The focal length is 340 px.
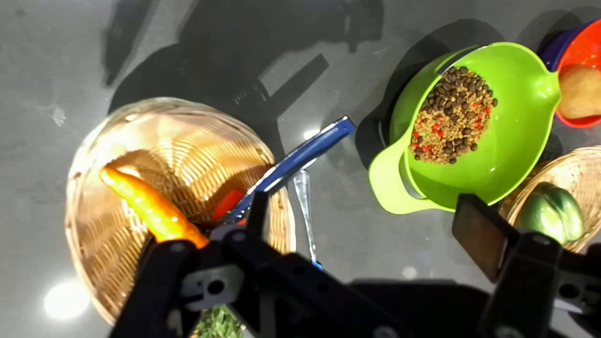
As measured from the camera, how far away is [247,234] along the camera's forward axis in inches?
4.56

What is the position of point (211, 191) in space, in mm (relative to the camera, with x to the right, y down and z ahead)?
(-82, 20, 317)

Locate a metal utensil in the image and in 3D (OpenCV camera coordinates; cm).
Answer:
[305, 206], at (0.5, 4.6, 43.8)

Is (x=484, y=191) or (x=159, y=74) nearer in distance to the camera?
(x=159, y=74)

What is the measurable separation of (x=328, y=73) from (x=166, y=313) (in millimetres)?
349

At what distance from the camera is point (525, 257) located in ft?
0.326

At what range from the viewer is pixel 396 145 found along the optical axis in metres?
0.349

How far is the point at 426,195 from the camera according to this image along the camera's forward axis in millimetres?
395

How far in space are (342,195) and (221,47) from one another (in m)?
0.231

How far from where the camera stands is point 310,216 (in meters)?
0.446

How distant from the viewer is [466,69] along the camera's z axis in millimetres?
413

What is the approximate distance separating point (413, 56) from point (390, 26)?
0.048 m

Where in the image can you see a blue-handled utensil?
(305,152)

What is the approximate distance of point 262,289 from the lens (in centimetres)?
9.5

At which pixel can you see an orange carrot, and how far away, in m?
[150,206], 0.246 m

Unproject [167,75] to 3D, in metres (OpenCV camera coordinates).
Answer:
(-0.134, -0.094, 0.344)

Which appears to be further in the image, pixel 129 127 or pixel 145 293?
pixel 129 127

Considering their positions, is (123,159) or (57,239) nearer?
(123,159)

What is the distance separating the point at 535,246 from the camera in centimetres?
11.2

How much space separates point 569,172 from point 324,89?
411mm

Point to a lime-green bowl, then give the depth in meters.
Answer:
(512,121), 0.430 meters
